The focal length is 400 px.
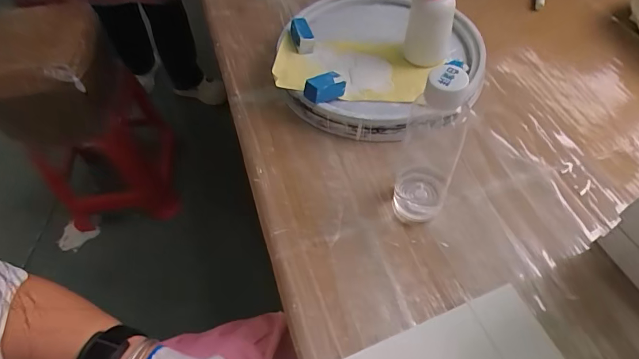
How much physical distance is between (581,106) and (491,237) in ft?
0.850

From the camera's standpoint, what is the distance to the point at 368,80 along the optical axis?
1.832 ft

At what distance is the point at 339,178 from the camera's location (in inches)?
19.27

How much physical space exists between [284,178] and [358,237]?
0.119 meters

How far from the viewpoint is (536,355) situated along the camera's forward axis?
35.1 centimetres

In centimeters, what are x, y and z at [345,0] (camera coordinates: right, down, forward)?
(4.2, -28.6, 64.1)

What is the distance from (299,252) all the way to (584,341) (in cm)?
28.8

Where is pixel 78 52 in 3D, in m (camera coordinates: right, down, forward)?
(-0.697, -0.368, 1.162)

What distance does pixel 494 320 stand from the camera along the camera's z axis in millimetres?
372

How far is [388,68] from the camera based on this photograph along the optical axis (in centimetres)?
56.7

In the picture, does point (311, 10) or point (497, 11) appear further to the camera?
point (497, 11)

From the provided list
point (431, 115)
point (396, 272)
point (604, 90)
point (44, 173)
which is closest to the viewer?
point (396, 272)

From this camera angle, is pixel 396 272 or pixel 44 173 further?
pixel 44 173

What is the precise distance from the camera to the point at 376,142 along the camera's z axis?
20.46 inches

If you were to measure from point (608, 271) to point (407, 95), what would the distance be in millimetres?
296

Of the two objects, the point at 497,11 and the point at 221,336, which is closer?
the point at 221,336

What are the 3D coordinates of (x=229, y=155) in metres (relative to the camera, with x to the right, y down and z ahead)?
(-0.398, -0.109, 1.791)

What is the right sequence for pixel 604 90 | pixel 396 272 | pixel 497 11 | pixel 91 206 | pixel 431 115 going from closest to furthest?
1. pixel 396 272
2. pixel 431 115
3. pixel 604 90
4. pixel 497 11
5. pixel 91 206

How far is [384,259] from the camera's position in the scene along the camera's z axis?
0.435 m

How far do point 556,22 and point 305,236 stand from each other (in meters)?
0.539

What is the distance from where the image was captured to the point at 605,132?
53.1 centimetres

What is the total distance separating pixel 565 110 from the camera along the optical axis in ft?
1.777

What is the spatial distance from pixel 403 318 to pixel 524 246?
0.515 feet
